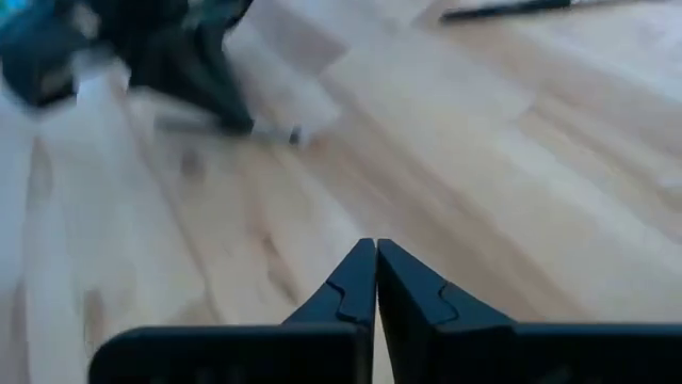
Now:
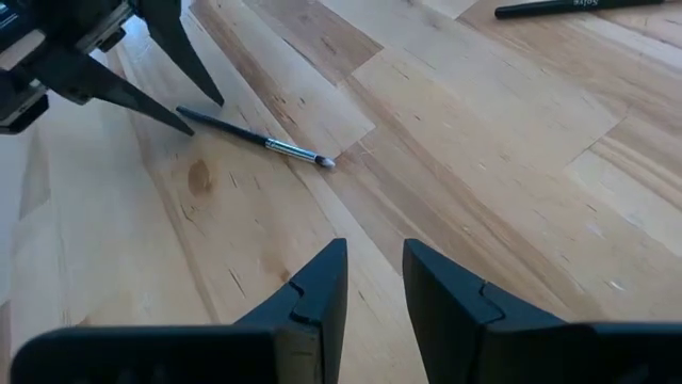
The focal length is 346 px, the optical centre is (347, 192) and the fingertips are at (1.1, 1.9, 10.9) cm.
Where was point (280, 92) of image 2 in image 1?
[262, 88]
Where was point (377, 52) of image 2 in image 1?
[346, 52]
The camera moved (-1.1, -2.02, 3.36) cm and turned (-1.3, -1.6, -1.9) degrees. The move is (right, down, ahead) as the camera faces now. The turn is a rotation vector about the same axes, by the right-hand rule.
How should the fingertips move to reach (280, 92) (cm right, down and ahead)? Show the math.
Same point in image 1: (262, 88)
Lens distortion: small, but the shift is too small to rely on once the turn is undone
Depth ≈ 24.6 cm
Right of the camera = (x − centre x) × depth / focal length = (280 − 347) × 24.6 / 346 = -4.8 cm
Down from the camera = (y − centre y) × depth / focal length = (92 − 192) × 24.6 / 346 = -7.1 cm
From the fingertips = (right, down, depth) − fingertips = (-4.8, -7.1, 24.6) − (1.1, 1.9, 10.9) = (-5.9, -9.0, 13.7) cm
Is that point where the fingertips would close? no
